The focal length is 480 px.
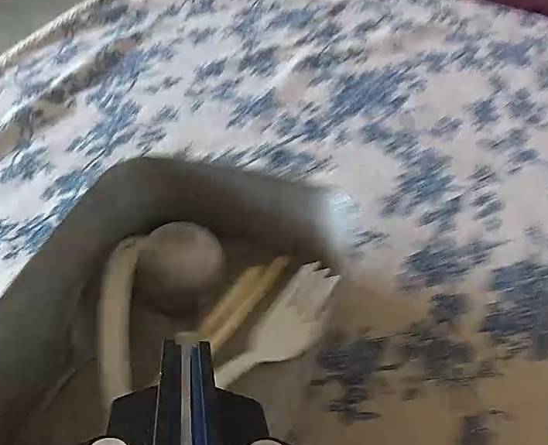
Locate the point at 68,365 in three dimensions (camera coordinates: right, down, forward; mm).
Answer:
(-96, 68, 204)

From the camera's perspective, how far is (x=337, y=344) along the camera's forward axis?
211 millimetres

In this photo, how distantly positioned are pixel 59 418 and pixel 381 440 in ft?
0.46

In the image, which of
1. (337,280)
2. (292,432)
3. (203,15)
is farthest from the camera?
(203,15)

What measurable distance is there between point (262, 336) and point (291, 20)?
380 millimetres

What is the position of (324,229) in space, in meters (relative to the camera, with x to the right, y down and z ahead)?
(0.023, 0.003, 0.212)

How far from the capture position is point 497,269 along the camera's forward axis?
0.773 ft

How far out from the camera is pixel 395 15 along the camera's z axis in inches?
18.84

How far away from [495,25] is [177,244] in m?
0.45

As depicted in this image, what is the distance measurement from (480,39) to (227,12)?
27.8 cm

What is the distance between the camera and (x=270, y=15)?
0.49 metres

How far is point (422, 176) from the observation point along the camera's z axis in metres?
0.29

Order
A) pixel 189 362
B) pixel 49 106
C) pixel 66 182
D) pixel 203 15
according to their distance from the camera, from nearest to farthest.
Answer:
1. pixel 189 362
2. pixel 66 182
3. pixel 49 106
4. pixel 203 15

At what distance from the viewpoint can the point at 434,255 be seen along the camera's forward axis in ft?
0.80

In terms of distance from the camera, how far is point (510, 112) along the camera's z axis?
0.34 m

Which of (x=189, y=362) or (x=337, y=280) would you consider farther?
(x=337, y=280)

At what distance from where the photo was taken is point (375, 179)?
28.8 cm

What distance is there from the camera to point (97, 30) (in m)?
0.51

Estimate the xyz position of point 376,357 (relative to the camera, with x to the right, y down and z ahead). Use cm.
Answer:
(4.7, 5.9, 20.5)

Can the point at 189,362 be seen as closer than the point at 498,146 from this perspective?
Yes

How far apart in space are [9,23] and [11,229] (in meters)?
0.51

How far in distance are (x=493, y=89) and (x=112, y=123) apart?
31.7cm

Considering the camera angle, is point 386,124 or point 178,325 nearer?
point 178,325
